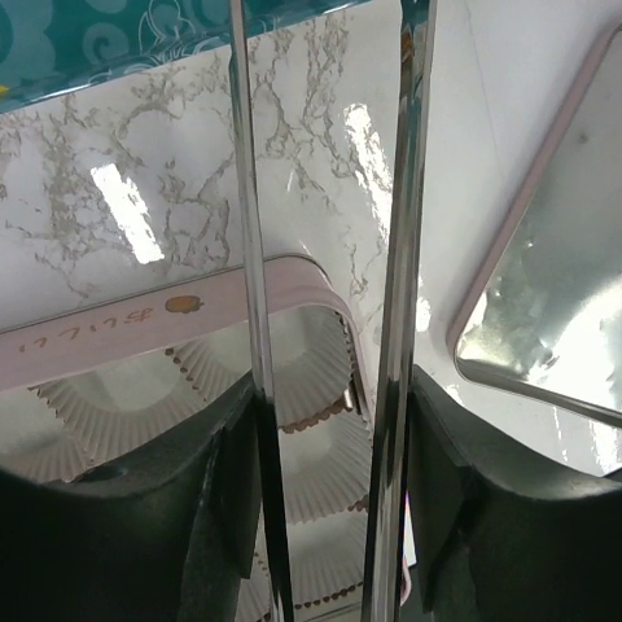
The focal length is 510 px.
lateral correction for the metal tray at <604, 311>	5.9 inches to the right
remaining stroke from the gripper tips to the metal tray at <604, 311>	3.9 inches
